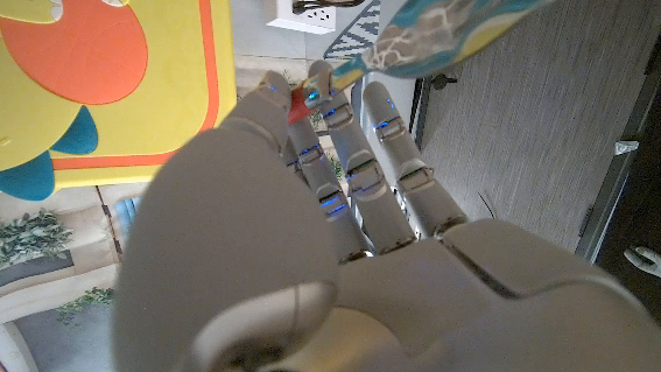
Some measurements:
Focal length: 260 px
Query: Estimate depth: pixel (x=49, y=144). Measure in cm. Just the number.
Result: 28.1
Query: Now determine: pixel (x=582, y=20) or pixel (x=524, y=89), which is farther from the camera?
Result: pixel (x=524, y=89)
Query: Camera distance of pixel (x=126, y=83)? Measure in cm. Just the number.
Result: 29.7
Query: what is distance of pixel (x=90, y=68) to the camera
Measure in cm. Just the number.
Result: 28.0
Query: For this image, determine the depth of pixel (x=625, y=234). Measure in cm. Just the number.
Result: 128.7
Query: How far is pixel (x=626, y=48) from where the picture was taken? Measure in cm. Just the number.
Result: 110.2
